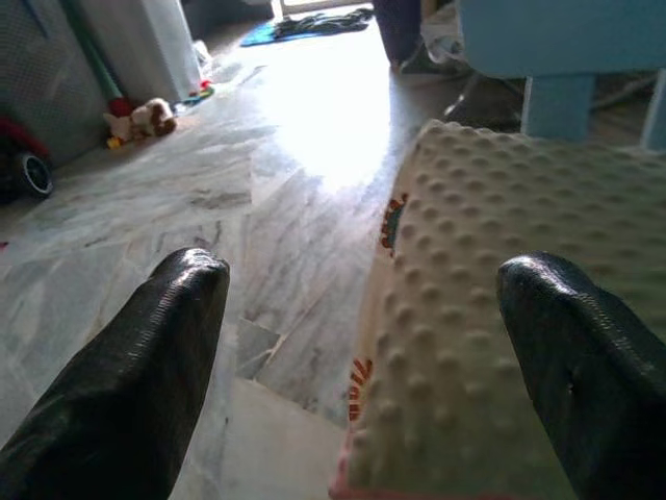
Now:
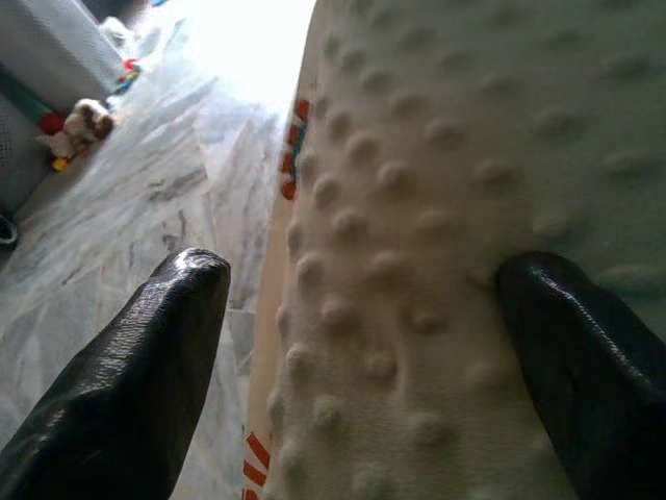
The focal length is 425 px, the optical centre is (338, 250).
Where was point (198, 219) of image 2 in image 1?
[233, 233]
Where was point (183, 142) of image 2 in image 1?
[237, 165]
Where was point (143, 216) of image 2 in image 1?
[181, 214]
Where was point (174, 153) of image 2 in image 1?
[226, 172]
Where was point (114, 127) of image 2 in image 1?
[175, 130]
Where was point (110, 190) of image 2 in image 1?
[156, 181]
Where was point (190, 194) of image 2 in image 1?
[232, 210]
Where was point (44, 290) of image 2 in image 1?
[64, 245]
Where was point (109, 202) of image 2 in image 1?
[152, 191]
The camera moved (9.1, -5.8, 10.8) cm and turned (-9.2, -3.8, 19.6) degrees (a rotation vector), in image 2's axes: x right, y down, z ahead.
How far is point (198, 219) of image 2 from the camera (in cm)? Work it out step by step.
Match in image 1: (233, 233)
Lens distortion: small
Corrected for the turn = (233, 233) rotated by (9.2, 3.8, -19.6) degrees = (250, 197)
Parallax in x = 250 - 198 = 52 px
Pixels from centre = 250 - 338 = -88 px
Depth = (focal length × move right - pixels from centre × move ahead) / parallax = (425 × 9.1 - (-88) × 10.8) / 52 = (3867.5 - (-950.4)) / 52 = 4817.9 / 52 = 92.7 cm
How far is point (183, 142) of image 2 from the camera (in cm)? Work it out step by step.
Match in image 1: (237, 165)
Lens distortion: small
Corrected for the turn = (237, 165) rotated by (9.2, 3.8, -19.6) degrees = (228, 130)
Parallax in x = 228 - 183 = 45 px
Pixels from centre = 228 - 338 = -110 px
Depth = (focal length × move right - pixels from centre × move ahead) / parallax = (425 × 9.1 - (-110) × 10.8) / 45 = (3867.5 - (-1188)) / 45 = 5055.5 / 45 = 112.3 cm
